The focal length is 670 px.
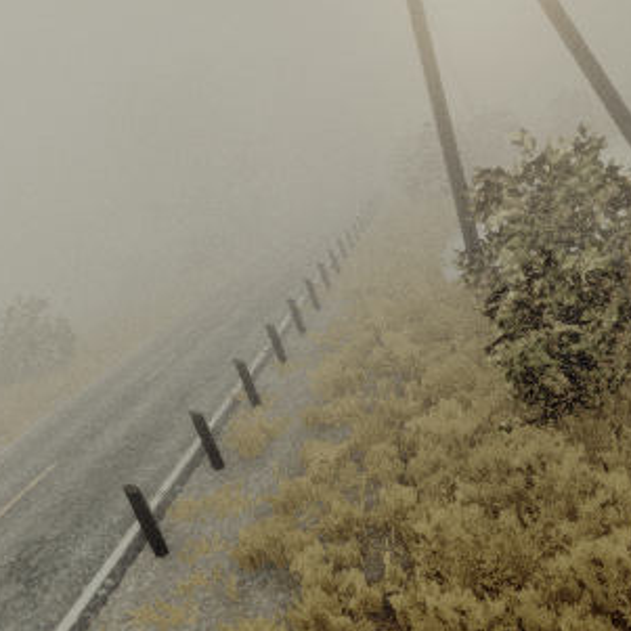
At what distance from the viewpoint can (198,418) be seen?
10.3 meters

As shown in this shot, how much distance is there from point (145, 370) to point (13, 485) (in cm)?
725

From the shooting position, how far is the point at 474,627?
5.09 metres

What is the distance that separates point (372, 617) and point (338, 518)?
54.6 inches

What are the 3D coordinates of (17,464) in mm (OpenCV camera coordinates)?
(-6862, 3440, 14354)

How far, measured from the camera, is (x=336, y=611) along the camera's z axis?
5.78m

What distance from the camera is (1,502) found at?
1193 centimetres

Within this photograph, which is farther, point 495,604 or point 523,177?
point 523,177

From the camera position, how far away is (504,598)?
219 inches

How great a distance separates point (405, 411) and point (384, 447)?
159cm

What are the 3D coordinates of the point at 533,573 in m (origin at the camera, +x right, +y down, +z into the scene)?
(1.79, 2.19, 5.72)

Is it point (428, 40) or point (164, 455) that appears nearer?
point (164, 455)

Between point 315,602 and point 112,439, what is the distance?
351 inches

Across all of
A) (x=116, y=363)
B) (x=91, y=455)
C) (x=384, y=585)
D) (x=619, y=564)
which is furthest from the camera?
(x=116, y=363)

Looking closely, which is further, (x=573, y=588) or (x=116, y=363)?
(x=116, y=363)

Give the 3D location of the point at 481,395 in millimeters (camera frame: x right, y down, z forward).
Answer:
(2197, 1149, 9532)

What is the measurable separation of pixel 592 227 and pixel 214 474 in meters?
6.84

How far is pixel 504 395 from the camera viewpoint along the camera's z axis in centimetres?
916

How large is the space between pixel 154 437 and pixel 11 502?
9.67ft

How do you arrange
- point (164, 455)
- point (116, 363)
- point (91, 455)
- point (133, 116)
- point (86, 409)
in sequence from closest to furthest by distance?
point (164, 455), point (91, 455), point (86, 409), point (116, 363), point (133, 116)

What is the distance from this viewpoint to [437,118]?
1338cm
